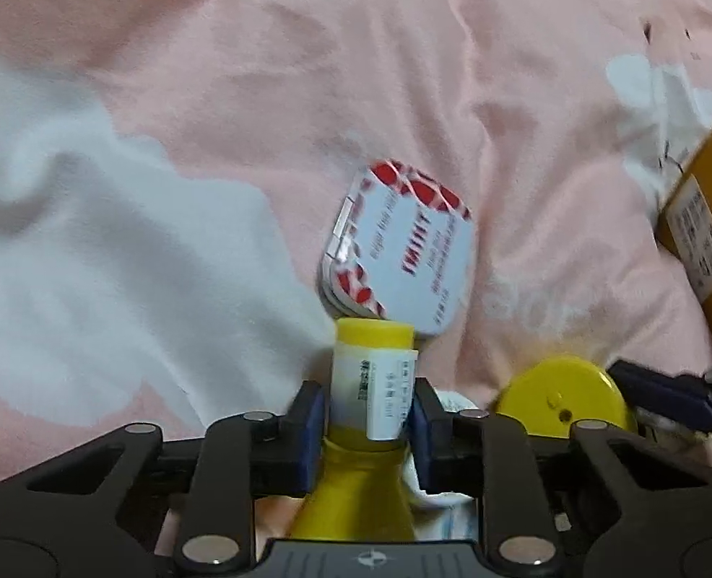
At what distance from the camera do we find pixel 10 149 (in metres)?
0.111

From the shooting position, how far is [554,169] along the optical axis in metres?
0.231

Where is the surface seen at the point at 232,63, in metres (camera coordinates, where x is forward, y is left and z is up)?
(0.168, 0.043, 0.076)

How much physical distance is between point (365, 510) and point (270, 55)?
0.490ft

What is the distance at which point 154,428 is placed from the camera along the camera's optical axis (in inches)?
3.81

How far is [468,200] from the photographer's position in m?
0.216

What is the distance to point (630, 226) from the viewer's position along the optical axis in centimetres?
23.2

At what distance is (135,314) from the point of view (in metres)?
0.136

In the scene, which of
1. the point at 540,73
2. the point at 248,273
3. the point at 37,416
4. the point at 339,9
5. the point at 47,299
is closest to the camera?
the point at 37,416

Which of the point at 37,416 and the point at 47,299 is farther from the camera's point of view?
the point at 47,299

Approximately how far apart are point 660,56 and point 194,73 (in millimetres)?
289

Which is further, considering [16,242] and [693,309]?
[693,309]

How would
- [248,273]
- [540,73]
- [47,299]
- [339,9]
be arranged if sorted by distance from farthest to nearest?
1. [540,73]
2. [339,9]
3. [248,273]
4. [47,299]

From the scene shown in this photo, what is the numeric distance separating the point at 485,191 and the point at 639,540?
0.185 metres

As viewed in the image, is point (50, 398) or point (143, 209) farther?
point (143, 209)

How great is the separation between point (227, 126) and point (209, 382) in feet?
0.264

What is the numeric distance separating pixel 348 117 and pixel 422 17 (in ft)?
0.277

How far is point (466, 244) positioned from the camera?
191mm

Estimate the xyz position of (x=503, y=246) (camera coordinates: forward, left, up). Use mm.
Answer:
(215, -60, 17)

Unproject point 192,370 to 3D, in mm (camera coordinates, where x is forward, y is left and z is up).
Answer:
(147, 46, -23)

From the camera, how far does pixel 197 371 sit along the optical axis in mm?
148

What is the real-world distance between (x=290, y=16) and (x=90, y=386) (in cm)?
14.7

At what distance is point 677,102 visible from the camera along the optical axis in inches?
11.20
